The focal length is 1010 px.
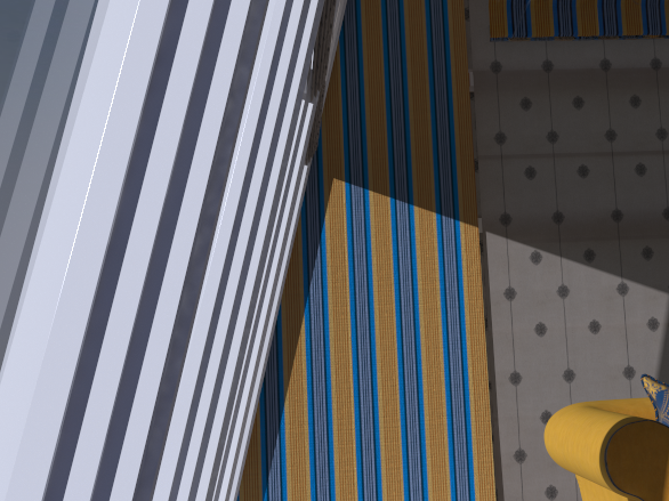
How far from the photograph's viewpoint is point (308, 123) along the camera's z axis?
13.8 feet

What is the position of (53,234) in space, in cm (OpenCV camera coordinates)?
(-91, -5, 333)

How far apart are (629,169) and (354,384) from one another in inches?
79.9

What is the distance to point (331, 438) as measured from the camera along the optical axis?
5.57 m

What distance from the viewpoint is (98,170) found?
1099 mm

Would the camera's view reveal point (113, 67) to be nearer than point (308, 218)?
Yes

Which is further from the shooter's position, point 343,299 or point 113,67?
point 343,299

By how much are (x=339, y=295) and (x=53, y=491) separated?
15.1 feet

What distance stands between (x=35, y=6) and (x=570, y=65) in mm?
17962

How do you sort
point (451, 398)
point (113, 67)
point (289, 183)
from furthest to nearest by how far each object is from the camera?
point (451, 398), point (289, 183), point (113, 67)

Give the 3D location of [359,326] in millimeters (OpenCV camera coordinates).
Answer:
(138, 423, 5642)

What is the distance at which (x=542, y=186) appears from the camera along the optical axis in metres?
5.80

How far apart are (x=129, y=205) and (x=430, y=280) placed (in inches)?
183

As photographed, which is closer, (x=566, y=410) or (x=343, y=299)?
(x=566, y=410)

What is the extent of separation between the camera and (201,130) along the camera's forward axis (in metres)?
1.13

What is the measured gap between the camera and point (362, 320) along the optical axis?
18.5ft

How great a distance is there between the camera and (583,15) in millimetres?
5846

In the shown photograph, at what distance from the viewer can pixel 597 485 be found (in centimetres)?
410

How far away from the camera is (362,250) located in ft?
18.7

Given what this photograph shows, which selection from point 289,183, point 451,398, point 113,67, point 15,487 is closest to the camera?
point 15,487

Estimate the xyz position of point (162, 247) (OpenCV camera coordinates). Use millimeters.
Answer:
(-187, -4, 1116)

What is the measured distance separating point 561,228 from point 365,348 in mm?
1321

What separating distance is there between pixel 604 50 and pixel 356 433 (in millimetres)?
2655
